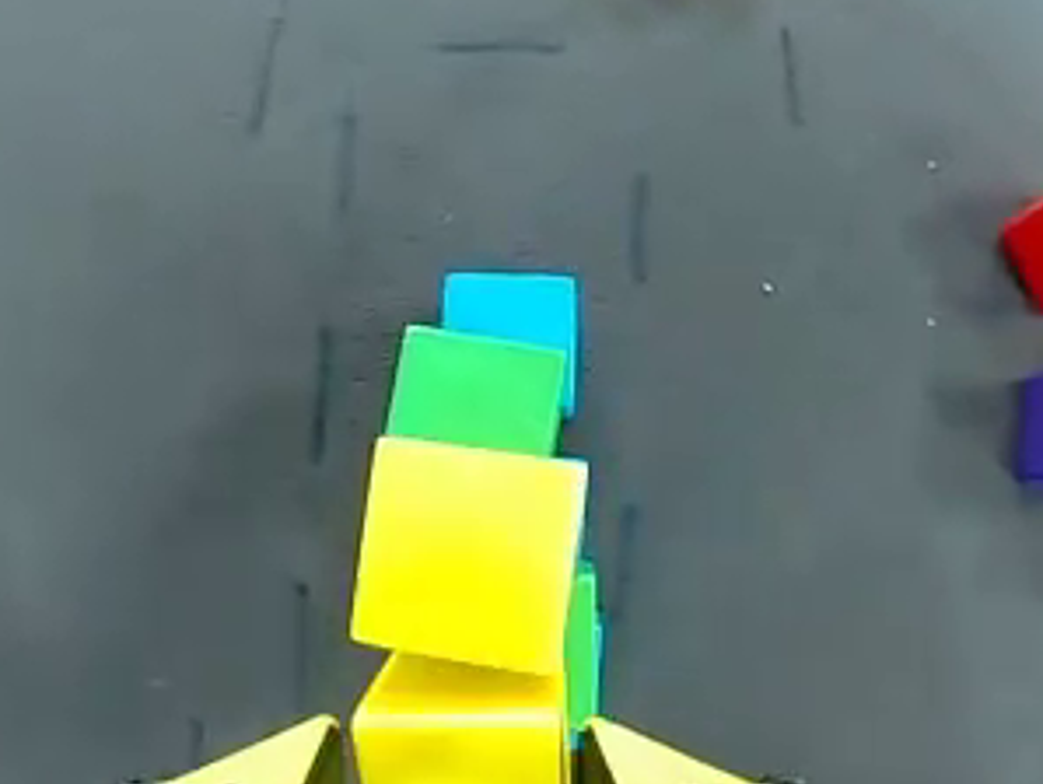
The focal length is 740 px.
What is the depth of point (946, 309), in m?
0.17
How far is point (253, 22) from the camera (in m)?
0.21
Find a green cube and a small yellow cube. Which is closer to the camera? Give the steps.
Green cube: pixel (467, 390), depth ~ 13.3 cm
Small yellow cube: pixel (460, 747), depth ~ 9.9 cm
Comparison: 9.9 < 13.3
Closer: small yellow cube
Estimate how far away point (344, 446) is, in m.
0.20
